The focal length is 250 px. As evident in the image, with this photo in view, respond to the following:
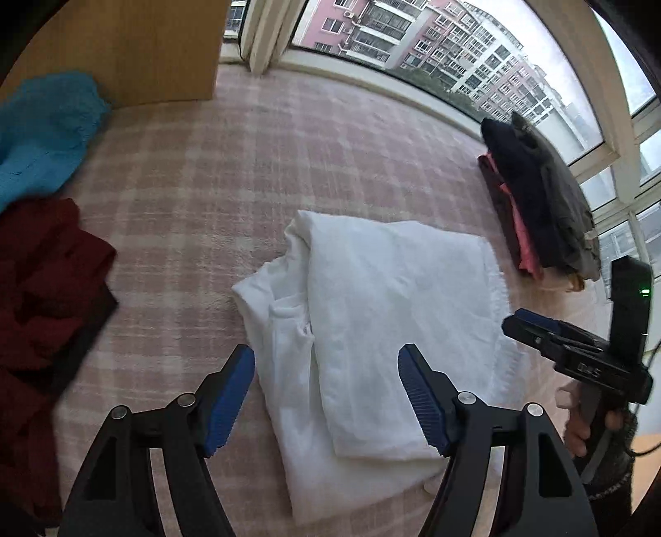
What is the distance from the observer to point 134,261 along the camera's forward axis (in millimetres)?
127

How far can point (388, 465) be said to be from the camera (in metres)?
0.135

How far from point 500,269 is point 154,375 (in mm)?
346

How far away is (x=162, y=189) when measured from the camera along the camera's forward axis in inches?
5.74

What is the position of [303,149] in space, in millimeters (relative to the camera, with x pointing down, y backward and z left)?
(-111, -198, 20)

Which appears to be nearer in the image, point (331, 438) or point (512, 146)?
point (331, 438)

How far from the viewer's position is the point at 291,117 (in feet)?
0.677

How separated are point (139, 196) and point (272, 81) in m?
0.197

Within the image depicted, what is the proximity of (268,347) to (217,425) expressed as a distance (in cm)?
7.0

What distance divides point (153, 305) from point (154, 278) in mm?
17

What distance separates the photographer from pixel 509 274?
262mm

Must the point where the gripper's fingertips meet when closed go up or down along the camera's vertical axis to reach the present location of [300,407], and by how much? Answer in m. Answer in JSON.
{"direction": "down", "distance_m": 0.039}

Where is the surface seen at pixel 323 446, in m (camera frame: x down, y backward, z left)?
(0.100, -0.129, 0.002)

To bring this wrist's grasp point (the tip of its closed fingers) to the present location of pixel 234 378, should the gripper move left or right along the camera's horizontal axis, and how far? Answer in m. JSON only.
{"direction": "left", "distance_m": 0.035}

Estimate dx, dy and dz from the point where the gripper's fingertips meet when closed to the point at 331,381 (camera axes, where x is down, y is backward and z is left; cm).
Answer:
(2.4, -0.7, -0.3)

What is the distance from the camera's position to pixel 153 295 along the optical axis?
0.127 meters

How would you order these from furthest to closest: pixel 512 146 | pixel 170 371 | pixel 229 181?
pixel 512 146 > pixel 229 181 > pixel 170 371

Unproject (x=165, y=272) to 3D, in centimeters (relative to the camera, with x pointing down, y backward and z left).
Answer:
(-0.4, -13.4, 9.9)

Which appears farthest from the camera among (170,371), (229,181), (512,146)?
(512,146)

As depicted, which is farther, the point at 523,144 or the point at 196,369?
the point at 523,144

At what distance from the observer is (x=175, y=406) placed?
0.065 meters

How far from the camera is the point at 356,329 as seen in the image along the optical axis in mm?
150

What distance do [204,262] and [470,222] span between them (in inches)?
10.68

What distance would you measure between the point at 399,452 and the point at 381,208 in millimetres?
189

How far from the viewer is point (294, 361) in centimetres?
13.8

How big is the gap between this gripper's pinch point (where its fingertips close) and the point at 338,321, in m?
0.021

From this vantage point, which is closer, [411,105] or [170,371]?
[170,371]
